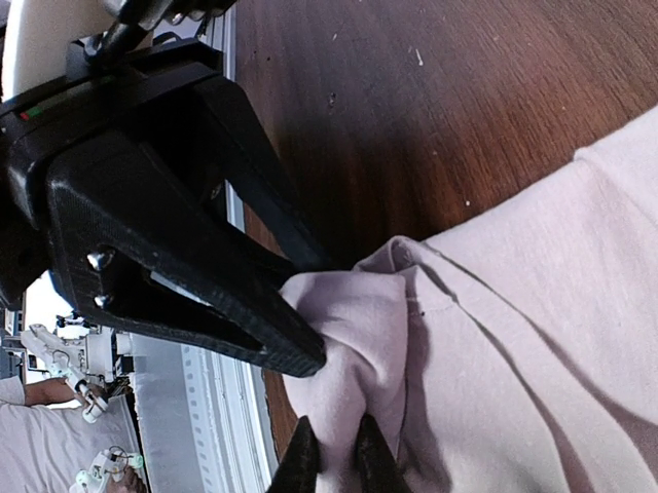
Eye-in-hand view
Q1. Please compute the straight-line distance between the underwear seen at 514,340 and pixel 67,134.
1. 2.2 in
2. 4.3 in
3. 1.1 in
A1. 2. 4.3 in

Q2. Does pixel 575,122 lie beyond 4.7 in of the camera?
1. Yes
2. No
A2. 2. No

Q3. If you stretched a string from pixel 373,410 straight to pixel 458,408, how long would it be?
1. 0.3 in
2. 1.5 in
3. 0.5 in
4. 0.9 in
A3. 4. 0.9 in

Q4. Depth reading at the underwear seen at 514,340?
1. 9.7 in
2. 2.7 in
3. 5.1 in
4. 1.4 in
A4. 2. 2.7 in

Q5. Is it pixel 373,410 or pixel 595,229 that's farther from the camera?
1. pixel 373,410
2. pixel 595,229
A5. 1. pixel 373,410

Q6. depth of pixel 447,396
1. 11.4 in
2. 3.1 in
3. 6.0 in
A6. 2. 3.1 in

